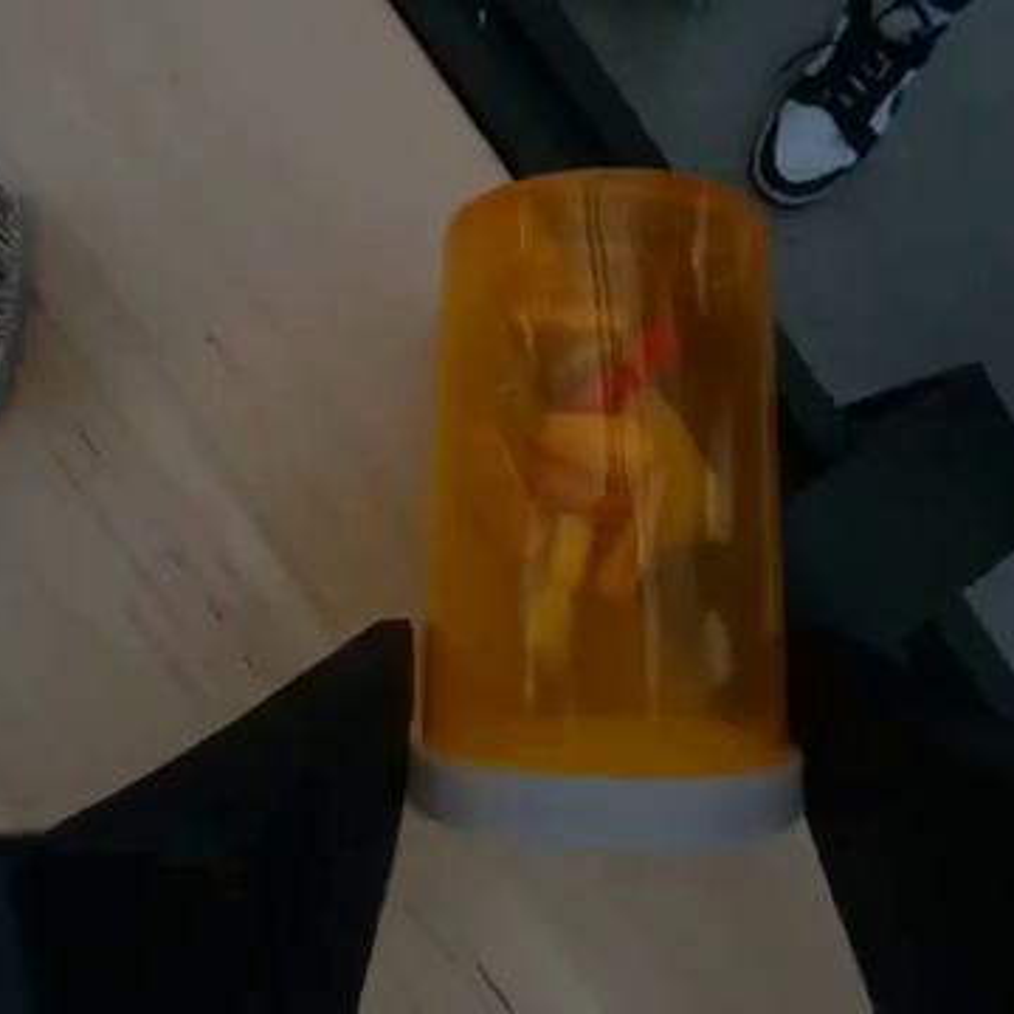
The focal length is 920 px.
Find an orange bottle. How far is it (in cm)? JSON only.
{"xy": [604, 714], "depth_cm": 8.5}
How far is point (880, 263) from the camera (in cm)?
102.8
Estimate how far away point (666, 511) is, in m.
0.088
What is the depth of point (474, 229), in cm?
9.8
